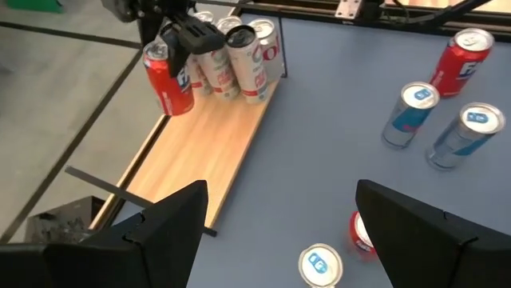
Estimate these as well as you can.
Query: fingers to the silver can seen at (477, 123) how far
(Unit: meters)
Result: 0.397 metres
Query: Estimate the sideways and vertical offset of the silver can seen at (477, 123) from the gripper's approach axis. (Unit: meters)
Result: 0.301 metres right / 0.038 metres down
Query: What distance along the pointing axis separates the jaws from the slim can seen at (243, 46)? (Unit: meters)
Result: 0.362 metres
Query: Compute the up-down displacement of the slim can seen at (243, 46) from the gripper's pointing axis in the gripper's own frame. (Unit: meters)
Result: 0.065 metres up
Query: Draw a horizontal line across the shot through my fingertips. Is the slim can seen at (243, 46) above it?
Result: yes
